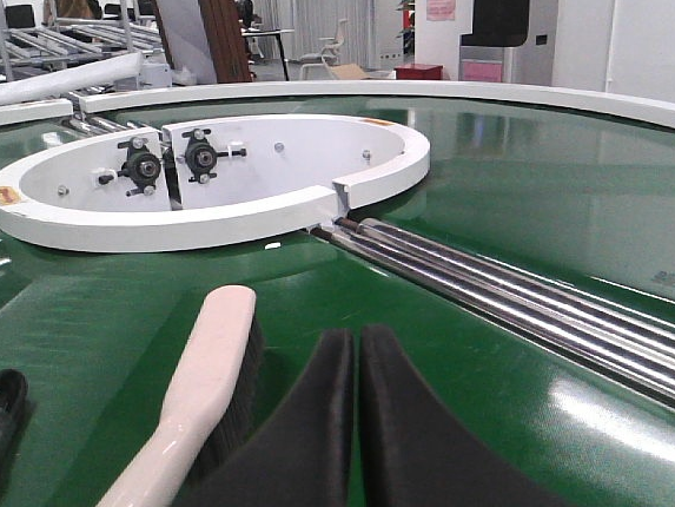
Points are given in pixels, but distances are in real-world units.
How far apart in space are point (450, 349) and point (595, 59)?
3.583 meters

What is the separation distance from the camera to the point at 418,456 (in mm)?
73

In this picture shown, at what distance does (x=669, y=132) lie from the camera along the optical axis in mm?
1071

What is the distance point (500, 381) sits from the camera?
1.316ft

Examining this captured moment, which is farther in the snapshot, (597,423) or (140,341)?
(140,341)

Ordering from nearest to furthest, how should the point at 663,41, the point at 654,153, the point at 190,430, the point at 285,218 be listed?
1. the point at 190,430
2. the point at 285,218
3. the point at 654,153
4. the point at 663,41

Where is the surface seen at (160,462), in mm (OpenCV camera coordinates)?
(-65, 78, 224)

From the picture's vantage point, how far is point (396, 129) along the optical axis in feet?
3.294

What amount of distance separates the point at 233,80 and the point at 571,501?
2.013 m

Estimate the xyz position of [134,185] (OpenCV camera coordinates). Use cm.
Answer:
(-36.0, -12.1, 104.3)

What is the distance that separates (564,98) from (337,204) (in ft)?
2.864

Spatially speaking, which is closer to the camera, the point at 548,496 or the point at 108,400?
the point at 548,496

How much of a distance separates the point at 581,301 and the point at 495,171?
0.426 meters

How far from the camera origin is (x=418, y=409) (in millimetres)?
85

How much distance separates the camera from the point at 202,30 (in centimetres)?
204.1

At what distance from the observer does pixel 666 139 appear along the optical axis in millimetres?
1013

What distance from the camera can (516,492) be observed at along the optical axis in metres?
0.064

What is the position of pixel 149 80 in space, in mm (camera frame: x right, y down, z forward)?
(-636, -585, 1967)

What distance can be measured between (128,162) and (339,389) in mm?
1027

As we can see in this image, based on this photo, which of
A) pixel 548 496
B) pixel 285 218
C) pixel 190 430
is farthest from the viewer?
pixel 285 218

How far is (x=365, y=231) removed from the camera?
67.2cm

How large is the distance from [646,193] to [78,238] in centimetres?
69.2
